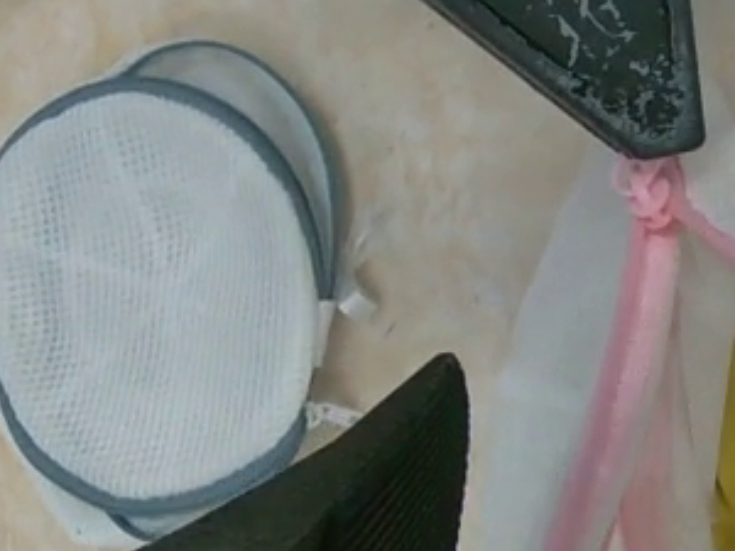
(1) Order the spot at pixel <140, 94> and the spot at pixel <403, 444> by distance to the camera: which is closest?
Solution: The spot at pixel <403, 444>.
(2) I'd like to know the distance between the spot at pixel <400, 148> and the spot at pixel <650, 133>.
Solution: 24.2 centimeters.
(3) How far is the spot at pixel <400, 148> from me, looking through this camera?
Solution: 40.0 centimeters.
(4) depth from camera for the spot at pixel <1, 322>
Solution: 46.7 centimeters.
